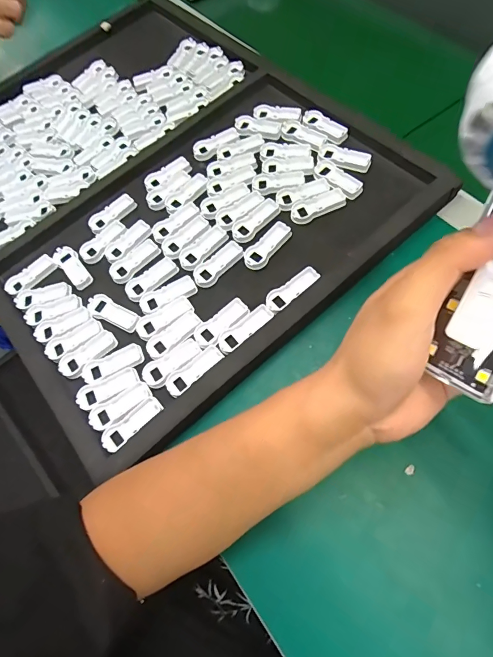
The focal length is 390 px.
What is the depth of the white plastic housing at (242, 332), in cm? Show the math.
Edge pixels: (219, 349), (269, 309)
Real size ≈ 5.7 cm
Size in pixels = sqrt((269 - 219)^2 + (349 - 309)^2) = 64 px
Distance = focal length * real size / size in pixels = 390 * 5.7 / 64 = 34.7 cm
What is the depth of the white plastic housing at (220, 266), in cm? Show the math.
Edge pixels: (196, 283), (241, 246)
Real size ≈ 5.8 cm
Size in pixels = sqrt((241 - 196)^2 + (283 - 246)^2) = 58 px
Distance = focal length * real size / size in pixels = 390 * 5.8 / 58 = 39.0 cm
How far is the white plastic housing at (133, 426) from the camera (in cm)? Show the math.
Edge pixels: (103, 448), (156, 399)
Real size ≈ 6.3 cm
Size in pixels = sqrt((156 - 103)^2 + (448 - 399)^2) = 72 px
Distance = focal length * real size / size in pixels = 390 * 6.3 / 72 = 34.1 cm
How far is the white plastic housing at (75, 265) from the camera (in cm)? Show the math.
Edge pixels: (57, 248), (88, 286)
Real size ≈ 5.2 cm
Size in pixels = sqrt((88 - 57)^2 + (286 - 248)^2) = 49 px
Distance = focal length * real size / size in pixels = 390 * 5.2 / 49 = 41.4 cm
